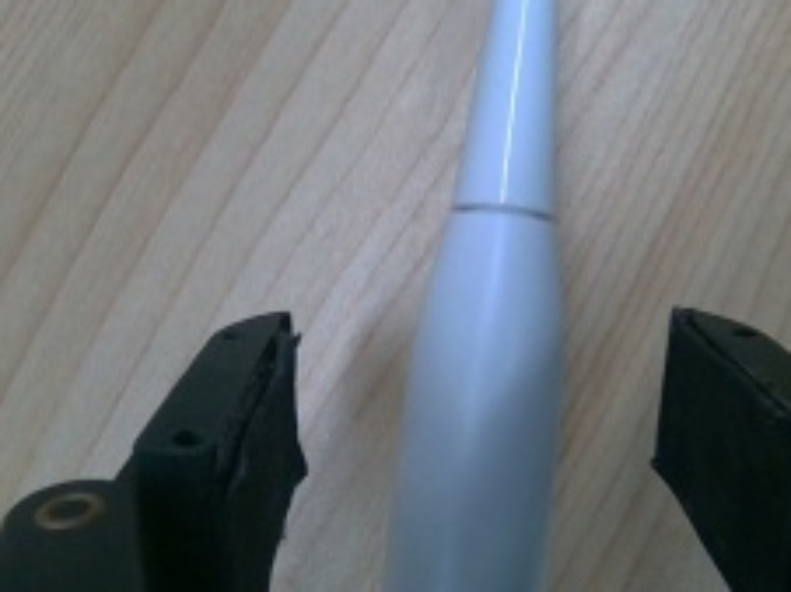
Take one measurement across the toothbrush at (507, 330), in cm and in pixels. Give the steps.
True span ≈ 2.1 cm
Opposite edges: (423, 321), (562, 336)
Apparent span = sqrt((562 - 423)^2 + (336 - 321)^2) = 140 px
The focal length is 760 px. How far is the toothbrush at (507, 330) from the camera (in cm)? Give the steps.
Distance from the camera = focal length * true span / apparent span = 760 * 2.1 / 140 = 11.4 cm
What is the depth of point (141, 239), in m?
0.14
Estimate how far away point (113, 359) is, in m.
0.14
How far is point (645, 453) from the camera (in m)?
0.13
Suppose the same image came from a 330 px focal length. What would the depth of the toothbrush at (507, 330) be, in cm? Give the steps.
Distance from the camera = focal length * true span / apparent span = 330 * 2.1 / 140 = 5.0 cm
